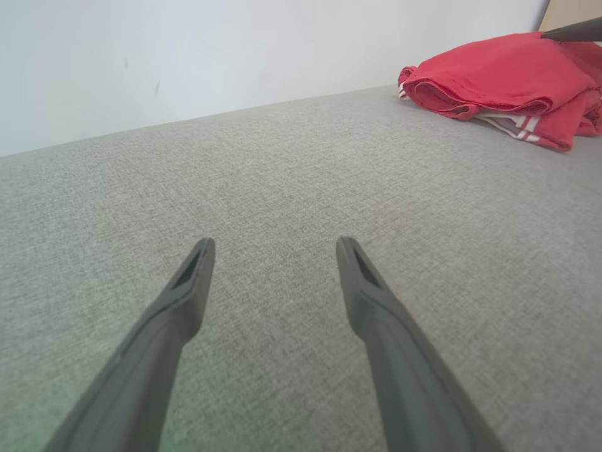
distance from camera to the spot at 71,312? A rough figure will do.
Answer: 10cm.
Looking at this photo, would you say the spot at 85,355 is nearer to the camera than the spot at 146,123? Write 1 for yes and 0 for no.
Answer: 1
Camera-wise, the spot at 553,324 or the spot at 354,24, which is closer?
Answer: The spot at 553,324.
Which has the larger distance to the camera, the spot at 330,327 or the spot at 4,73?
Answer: The spot at 4,73.
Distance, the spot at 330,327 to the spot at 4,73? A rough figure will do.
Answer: 44cm.
